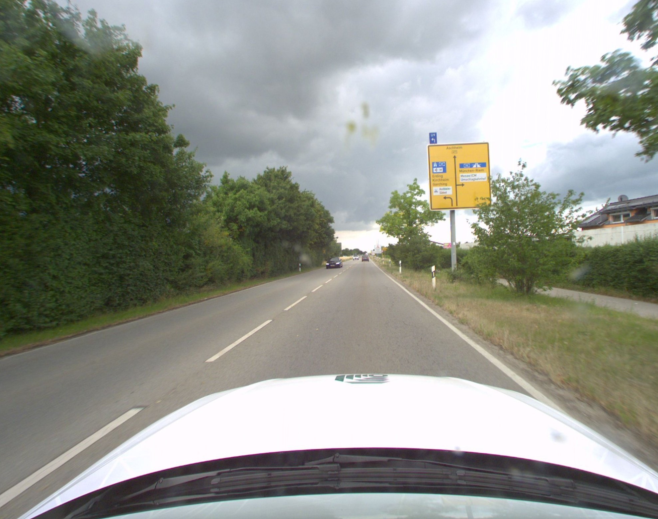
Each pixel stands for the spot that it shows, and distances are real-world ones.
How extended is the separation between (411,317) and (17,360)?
302 inches

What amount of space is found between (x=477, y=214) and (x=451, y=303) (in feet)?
8.66

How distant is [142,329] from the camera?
834 centimetres

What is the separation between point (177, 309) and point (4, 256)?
16.3 feet

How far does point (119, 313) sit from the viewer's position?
36.1ft

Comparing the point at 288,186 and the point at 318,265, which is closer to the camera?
the point at 288,186

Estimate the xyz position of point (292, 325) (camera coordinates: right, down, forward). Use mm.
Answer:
(-759, 1442, 7276)

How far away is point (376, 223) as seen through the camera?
94.7 feet

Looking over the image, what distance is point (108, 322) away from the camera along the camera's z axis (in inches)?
375

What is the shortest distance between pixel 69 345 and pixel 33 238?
293cm

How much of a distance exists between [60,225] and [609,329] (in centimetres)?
1228

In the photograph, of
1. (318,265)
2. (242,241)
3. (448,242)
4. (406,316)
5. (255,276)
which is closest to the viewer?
(406,316)

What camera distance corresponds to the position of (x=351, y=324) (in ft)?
23.2

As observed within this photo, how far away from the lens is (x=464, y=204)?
55.2ft

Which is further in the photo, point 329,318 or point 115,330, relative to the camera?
point 115,330

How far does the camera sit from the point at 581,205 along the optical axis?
309 inches

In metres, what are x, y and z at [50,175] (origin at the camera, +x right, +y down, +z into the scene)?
(-6.81, -2.07, 8.58)

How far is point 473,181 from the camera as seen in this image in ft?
54.9

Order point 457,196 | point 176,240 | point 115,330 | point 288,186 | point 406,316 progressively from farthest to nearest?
point 288,186 > point 457,196 > point 176,240 > point 115,330 > point 406,316

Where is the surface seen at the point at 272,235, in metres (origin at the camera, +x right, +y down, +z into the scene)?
(-4.22, -1.87, 25.20)

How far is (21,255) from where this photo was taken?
797 centimetres

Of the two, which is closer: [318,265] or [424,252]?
[424,252]

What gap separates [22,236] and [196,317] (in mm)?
4189
